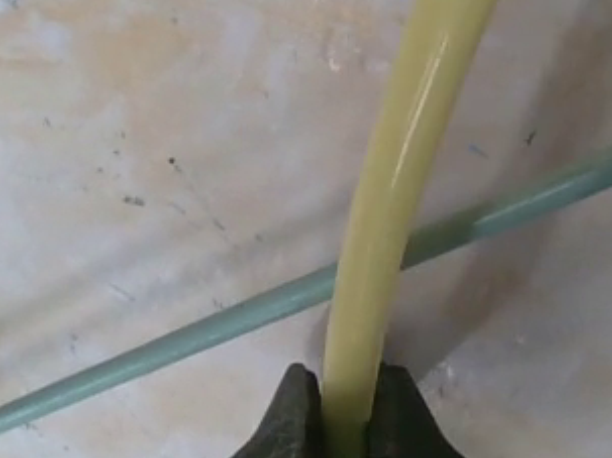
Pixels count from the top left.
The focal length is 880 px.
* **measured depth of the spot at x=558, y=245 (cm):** 12.8
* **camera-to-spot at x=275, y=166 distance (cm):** 13.5
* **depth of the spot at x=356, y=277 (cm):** 10.8
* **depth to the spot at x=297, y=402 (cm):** 12.0
